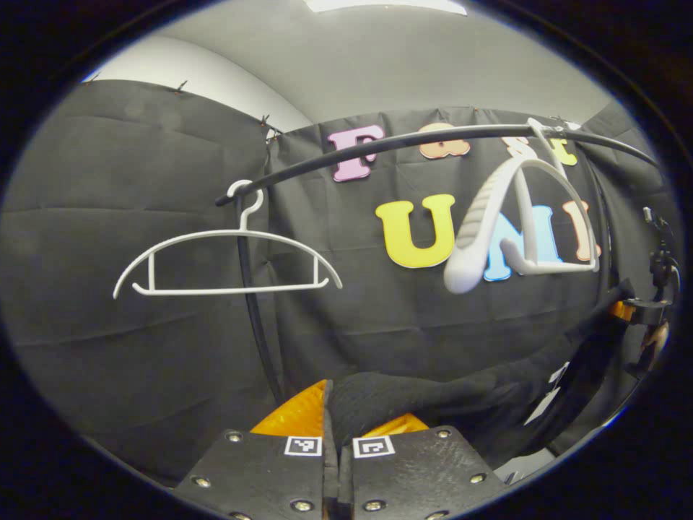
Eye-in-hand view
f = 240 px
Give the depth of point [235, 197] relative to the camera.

The distance from the camera to point [235, 197] is 324 mm.

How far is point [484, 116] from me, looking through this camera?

The distance between the lens and point [484, 116] is 816 mm.

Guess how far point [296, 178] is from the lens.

The image puts point [296, 178] at a depth of 1107 mm.

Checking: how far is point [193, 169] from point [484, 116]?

As the crow flies, point [193, 169] to point [484, 116] is 1418 mm.

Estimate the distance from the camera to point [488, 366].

Point [488, 366] has a depth from the camera of 695 mm.

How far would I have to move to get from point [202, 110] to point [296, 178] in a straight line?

The straight-line distance between point [202, 110] and point [296, 178] is 704 mm.

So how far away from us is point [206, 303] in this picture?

Measured from the camera, point [206, 303] is 706 mm away.

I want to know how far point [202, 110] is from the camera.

From the look of it, point [202, 110] is 763 mm from the camera.

